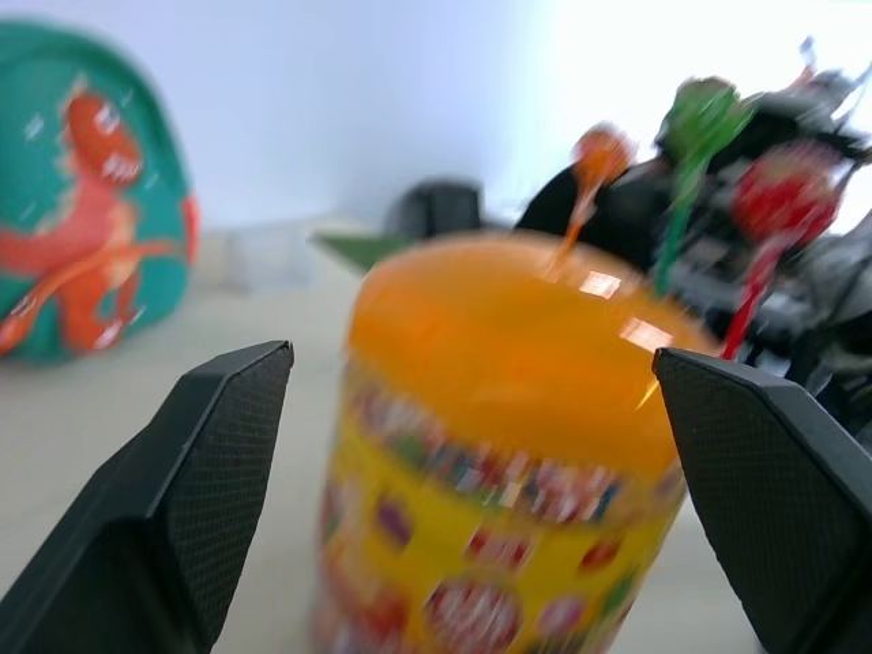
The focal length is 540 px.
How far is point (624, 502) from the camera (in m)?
0.14
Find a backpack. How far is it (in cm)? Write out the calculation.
Position in the image: (98, 207)
Edge pixels: (99, 45), (99, 349)
Apparent span = 349 - 45 = 304 px
Physical span ≈ 20.6 cm
Depth = focal length × physical span / apparent span = 540 × 20.6 / 304 = 36.6 cm
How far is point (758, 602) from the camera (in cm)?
7.1
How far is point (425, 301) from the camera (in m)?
0.15
